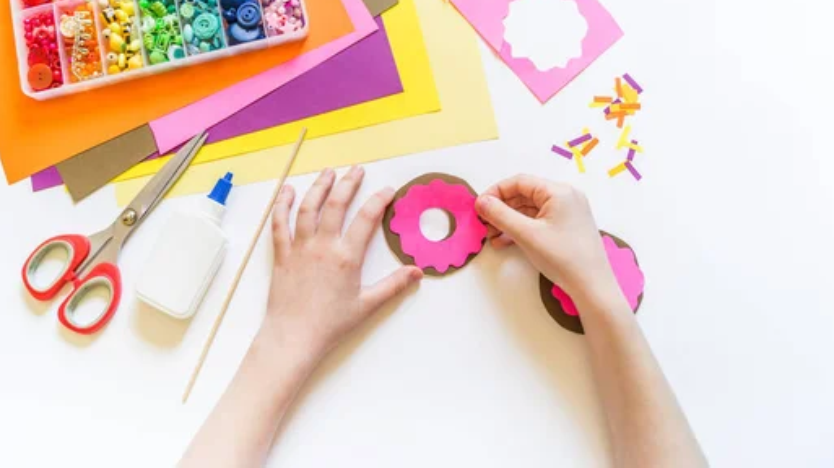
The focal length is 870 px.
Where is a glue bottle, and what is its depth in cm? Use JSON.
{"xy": [187, 255], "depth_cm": 69.6}
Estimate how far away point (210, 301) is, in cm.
70.3
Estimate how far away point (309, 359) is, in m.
0.666
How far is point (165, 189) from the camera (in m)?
0.719
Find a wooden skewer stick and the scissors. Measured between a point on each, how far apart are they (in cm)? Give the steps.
Wooden skewer stick: pixel (243, 267), depth ≈ 70.8 cm
Scissors: pixel (99, 252), depth ≈ 70.9 cm
Difference across the image ≈ 11.8 cm
Depth difference = 70.9 - 70.8 = 0.1 cm
Straight-line distance = sqrt(difference across the image^2 + depth difference^2) = sqrt(11.8^2 + 0.1^2) = 11.8 cm
